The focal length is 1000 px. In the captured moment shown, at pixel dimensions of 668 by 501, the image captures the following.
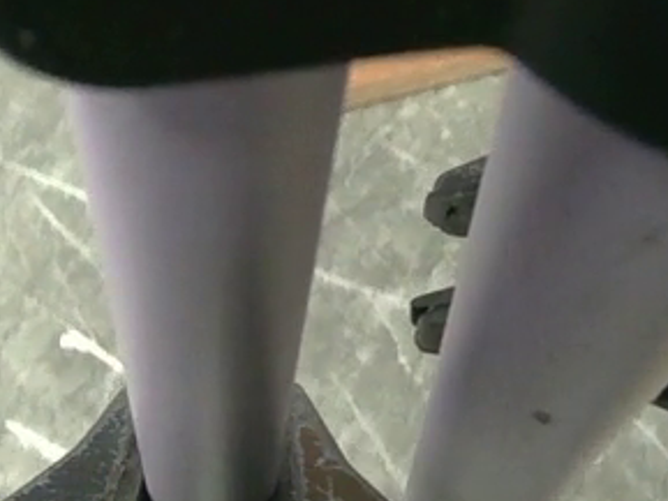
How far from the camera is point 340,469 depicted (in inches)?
4.10

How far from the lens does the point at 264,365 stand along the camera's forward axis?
8.2cm

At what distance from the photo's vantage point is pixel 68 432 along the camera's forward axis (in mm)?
351

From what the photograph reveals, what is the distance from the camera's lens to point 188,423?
0.087 m

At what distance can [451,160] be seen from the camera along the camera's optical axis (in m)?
0.409

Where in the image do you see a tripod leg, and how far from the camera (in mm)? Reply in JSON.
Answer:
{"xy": [209, 255], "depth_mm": 69}

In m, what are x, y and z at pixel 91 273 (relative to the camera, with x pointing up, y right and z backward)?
(-0.009, -0.096, -0.386)

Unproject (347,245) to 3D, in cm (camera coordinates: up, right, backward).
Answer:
(0.2, 0.5, -38.8)

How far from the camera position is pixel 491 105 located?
16.57 inches

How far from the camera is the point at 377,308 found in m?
0.374

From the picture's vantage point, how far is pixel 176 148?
0.194 ft

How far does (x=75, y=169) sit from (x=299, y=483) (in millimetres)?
337
